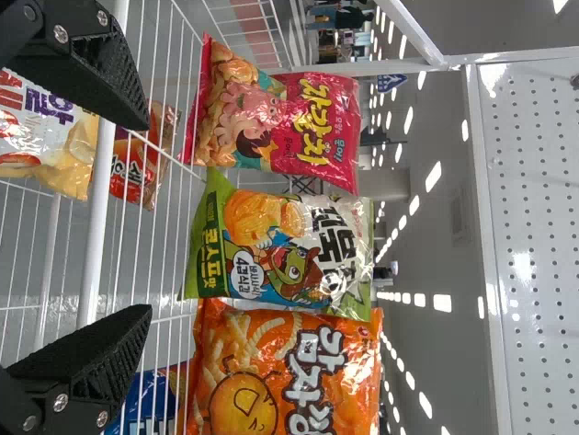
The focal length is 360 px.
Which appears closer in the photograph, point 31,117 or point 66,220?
point 31,117

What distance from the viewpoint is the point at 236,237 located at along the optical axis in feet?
1.342

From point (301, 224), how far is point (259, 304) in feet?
0.371

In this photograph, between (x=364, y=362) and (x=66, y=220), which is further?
(x=66, y=220)

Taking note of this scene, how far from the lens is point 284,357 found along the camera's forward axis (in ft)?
1.317

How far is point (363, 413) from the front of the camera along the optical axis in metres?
0.396

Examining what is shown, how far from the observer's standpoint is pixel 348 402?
1.300 ft

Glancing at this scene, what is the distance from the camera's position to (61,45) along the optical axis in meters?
0.103

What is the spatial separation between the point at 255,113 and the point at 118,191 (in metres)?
0.242

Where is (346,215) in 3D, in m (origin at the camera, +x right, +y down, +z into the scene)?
(0.075, -0.002, 0.474)

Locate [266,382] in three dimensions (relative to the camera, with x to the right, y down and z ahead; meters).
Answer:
(-0.024, 0.179, 0.393)

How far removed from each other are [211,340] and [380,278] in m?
4.137

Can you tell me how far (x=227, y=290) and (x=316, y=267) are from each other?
0.345ft

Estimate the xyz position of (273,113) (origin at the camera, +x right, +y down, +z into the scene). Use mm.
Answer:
(-20, -127, 443)

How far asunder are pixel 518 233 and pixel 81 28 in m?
0.483

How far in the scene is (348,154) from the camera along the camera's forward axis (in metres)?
0.481

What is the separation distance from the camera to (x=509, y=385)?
1.349 ft

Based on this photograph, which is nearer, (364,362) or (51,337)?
(364,362)

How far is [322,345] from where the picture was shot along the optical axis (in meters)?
0.410

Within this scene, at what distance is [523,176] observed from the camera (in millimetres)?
454

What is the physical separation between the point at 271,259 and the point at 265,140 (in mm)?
144
